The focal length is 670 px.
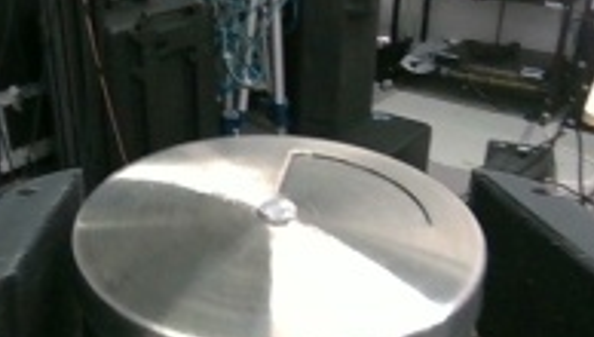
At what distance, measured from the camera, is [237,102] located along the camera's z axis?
232.1 cm

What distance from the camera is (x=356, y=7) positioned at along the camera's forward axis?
2.333m

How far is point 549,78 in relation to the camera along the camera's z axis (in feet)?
8.737

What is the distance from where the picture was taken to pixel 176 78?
76.61 inches

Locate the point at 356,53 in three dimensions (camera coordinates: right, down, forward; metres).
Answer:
(0.203, -0.407, 2.412)

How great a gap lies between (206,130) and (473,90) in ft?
4.253

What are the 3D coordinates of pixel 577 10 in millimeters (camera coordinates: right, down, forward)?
(1057, -602, 2697)

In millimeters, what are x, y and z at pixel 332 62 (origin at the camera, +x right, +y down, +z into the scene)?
(114, -368, 2360)

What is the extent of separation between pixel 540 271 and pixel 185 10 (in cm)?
194.8

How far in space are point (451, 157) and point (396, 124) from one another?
703mm

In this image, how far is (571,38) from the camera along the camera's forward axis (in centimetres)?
261.8

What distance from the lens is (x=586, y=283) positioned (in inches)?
3.06

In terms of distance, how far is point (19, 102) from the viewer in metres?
1.955

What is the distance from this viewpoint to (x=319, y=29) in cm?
232.9

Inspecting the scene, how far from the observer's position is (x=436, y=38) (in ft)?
10.639

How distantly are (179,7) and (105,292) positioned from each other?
195.7 cm

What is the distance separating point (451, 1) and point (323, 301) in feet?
10.659
